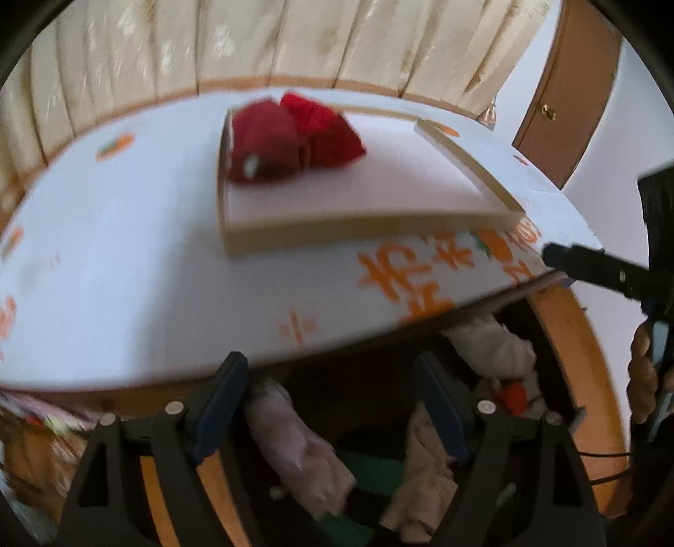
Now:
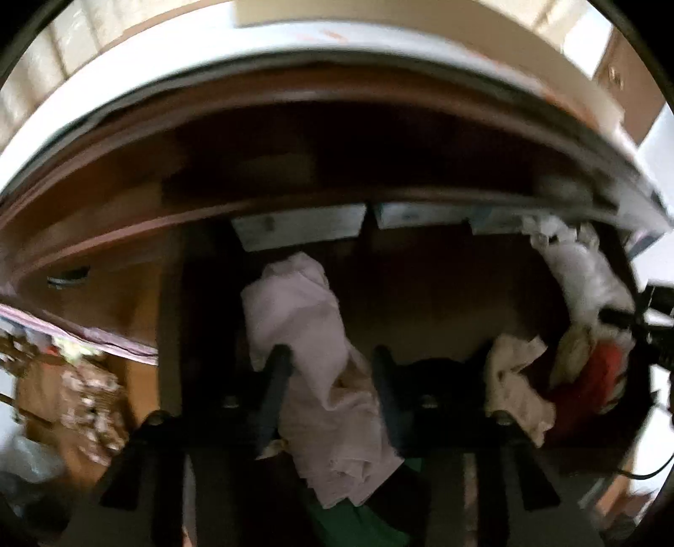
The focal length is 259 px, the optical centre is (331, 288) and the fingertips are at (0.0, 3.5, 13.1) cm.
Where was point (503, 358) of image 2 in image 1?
[418, 417]
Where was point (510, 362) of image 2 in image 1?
[424, 419]
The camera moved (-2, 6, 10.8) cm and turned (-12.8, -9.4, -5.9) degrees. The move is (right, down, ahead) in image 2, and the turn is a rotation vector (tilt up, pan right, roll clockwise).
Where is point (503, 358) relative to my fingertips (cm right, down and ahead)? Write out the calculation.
Same point in image 1: (418, 417)
Lens distortion: too large to triangulate
Depth ≈ 17.0 cm
Right of the camera ≈ 13.9 cm
Down from the camera ≈ 5.7 cm
Offset = (right, down, depth) - fingertips = (13.9, 5.7, 17.0) - (0.0, 3.5, 13.1) = (13.9, 2.2, 3.9) cm
Between the fingers? no
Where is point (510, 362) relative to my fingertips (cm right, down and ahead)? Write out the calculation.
Same point in image 1: (424, 419)
Lens distortion: too large to triangulate
Depth ≈ 16.9 cm
Right of the camera ≈ 14.8 cm
Down from the camera ≈ 6.1 cm
Offset = (right, down, depth) - fingertips = (14.8, 6.1, 16.9) - (0.0, 3.5, 13.1) = (14.8, 2.6, 3.8) cm
Between the fingers? no
